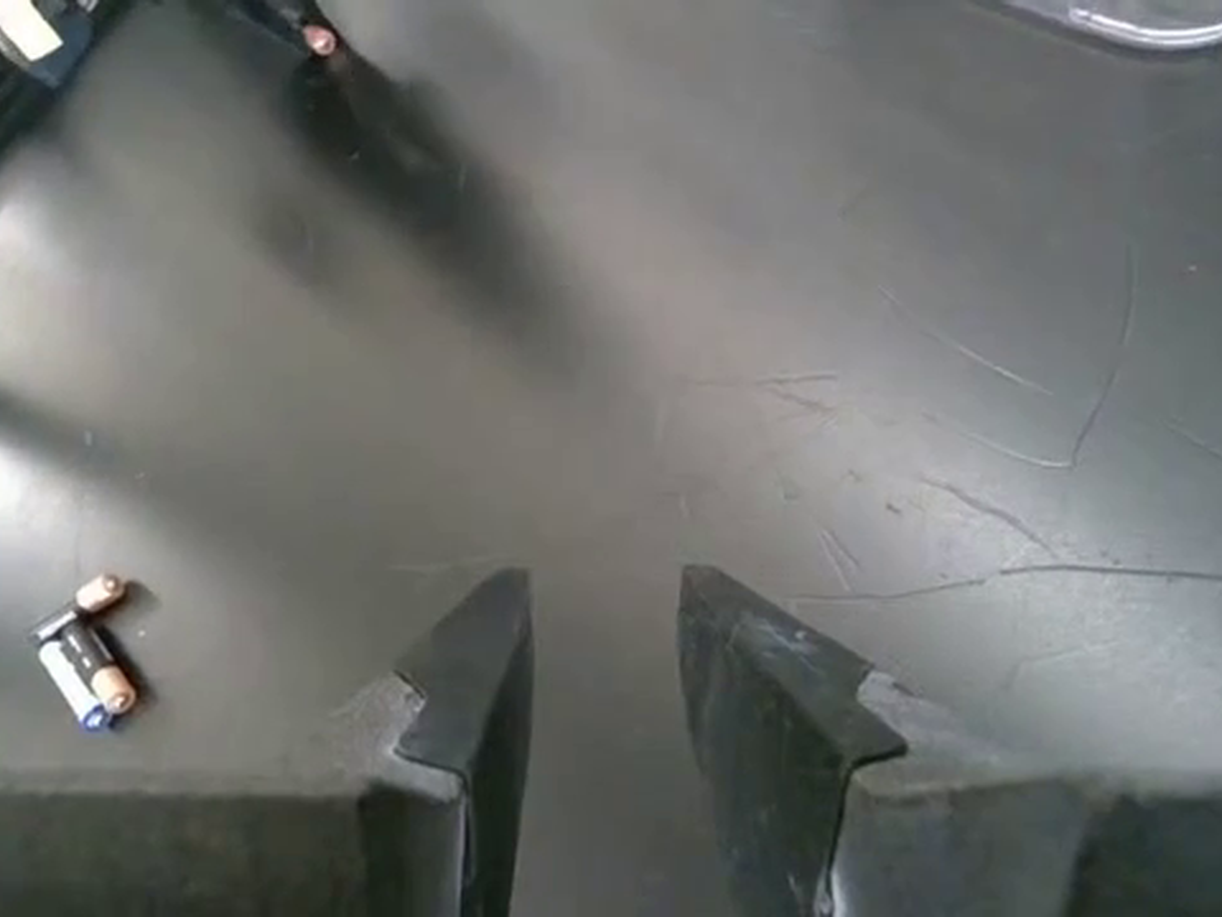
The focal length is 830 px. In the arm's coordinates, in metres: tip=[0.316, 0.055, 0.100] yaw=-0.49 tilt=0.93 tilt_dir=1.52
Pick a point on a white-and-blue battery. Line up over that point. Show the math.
White-and-blue battery: pixel (90, 711)
Going straight down, the gripper lands at: (787, 717)
Error right in the picture ≈ -0.228 m
Error up in the picture ≈ 0.017 m
Picture right, in the arm's axes = (cos(yaw), sin(yaw)) = (cos(-0.49), sin(-0.49)) = (0.882, -0.471)
Picture up, in the arm's axes = (-sin(yaw), cos(yaw)) = (0.471, 0.882)
Move = error right · picture right + error up · picture up = -0.228 · (0.882, -0.471) + 0.017 · (0.471, 0.882) = (-0.193, 0.122) m
Goal = tip + move = (0.316, 0.055) + (-0.193, 0.122) = (0.123, 0.177) m
Length of the move = √((-0.193)² + 0.122²) = 0.228 m
Lined up to begin with (within 0.02 m)? 0.228 ≥ 0.02, so no
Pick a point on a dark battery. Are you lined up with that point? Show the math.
Dark battery: pixel (85, 648)
Going straight down, the gripper lands at: (787, 717)
Error right in the picture ≈ -0.236 m
Error up in the picture ≈ 0.039 m
Picture right, in the arm's axes = (cos(yaw), sin(yaw)) = (cos(-0.49), sin(-0.49)) = (0.882, -0.471)
Picture up, in the arm's axes = (-sin(yaw), cos(yaw)) = (0.471, 0.882)
Move = error right · picture right + error up · picture up = -0.236 · (0.882, -0.471) + 0.039 · (0.471, 0.882) = (-0.190, 0.146) m
Goal = tip + move = (0.316, 0.055) + (-0.190, 0.146) = (0.126, 0.201) m
Length of the move = √((-0.190)² + 0.146²) = 0.240 m
Lined up (within 0.02 m)? 0.240 ≥ 0.02, so no
